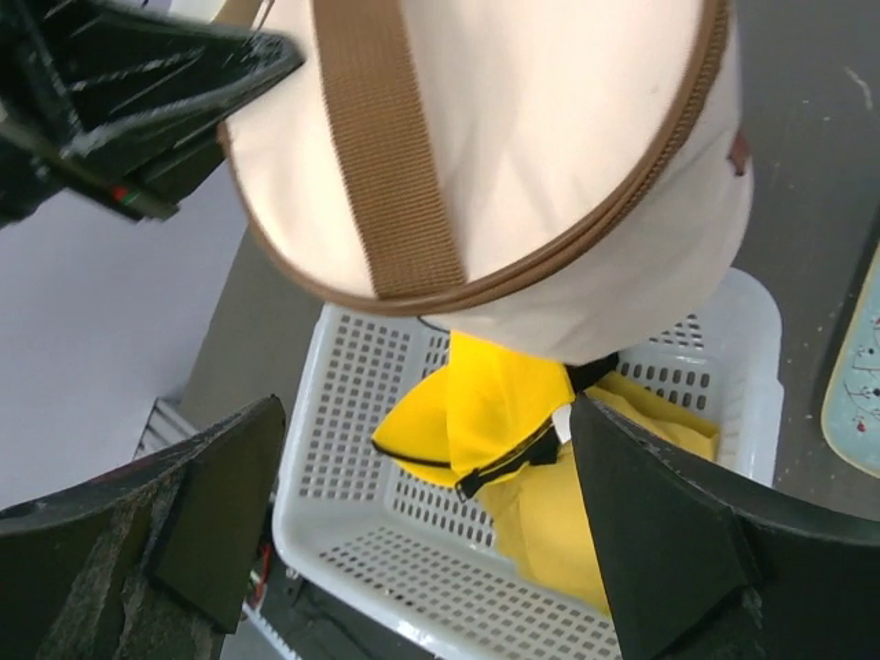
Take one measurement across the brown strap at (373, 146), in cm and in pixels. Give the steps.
Real size ≈ 2.8 cm
Edges: (337, 155), (428, 134)
Apparent size = sqrt((428 - 337)^2 + (155 - 134)^2) = 93 px
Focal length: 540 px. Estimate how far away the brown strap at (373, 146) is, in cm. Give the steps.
Distance from the camera = focal length * real size / apparent size = 540 * 2.8 / 93 = 16.3 cm
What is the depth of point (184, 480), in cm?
9.2
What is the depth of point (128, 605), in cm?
7.5
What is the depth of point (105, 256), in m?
0.70
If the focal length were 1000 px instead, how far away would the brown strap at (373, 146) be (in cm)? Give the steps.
Distance from the camera = focal length * real size / apparent size = 1000 * 2.8 / 93 = 30.1 cm
